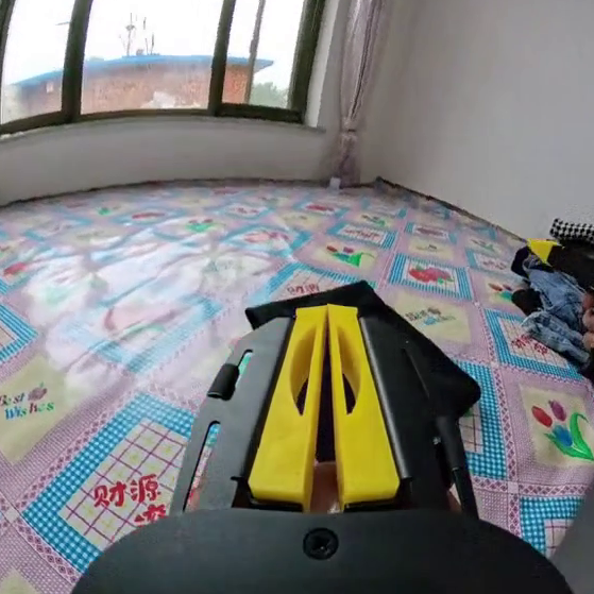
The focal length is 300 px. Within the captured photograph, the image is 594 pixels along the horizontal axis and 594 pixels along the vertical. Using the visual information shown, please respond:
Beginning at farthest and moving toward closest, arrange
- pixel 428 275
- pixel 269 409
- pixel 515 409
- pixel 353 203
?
pixel 353 203 > pixel 428 275 > pixel 515 409 > pixel 269 409

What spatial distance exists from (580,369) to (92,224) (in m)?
1.558

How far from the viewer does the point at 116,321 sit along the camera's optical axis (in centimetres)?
50.5

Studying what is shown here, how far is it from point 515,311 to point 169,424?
0.819 meters

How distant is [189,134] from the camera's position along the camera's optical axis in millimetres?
1591

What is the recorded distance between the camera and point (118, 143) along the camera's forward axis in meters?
1.473

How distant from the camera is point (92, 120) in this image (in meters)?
1.416

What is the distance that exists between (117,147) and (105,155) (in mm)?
85

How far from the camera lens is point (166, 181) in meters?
1.691

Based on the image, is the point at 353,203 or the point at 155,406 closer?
the point at 155,406

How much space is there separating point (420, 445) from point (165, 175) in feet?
6.458

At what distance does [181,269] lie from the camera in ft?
2.309

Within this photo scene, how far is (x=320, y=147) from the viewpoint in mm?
1830

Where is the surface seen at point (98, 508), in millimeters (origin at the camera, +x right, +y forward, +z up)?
(-221, 230, -217)

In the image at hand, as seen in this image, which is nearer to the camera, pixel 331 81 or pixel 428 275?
pixel 428 275

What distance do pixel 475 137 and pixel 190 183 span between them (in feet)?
5.345

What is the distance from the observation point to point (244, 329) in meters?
0.523

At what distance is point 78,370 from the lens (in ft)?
1.286

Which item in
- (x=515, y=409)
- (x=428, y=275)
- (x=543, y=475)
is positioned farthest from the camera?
(x=428, y=275)

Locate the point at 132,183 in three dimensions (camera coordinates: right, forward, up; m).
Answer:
(-1.010, 1.615, 0.691)

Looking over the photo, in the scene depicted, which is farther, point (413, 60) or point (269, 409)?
point (413, 60)

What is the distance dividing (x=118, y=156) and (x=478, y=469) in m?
2.062

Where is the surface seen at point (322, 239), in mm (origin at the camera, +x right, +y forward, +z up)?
(80, 957, 187)
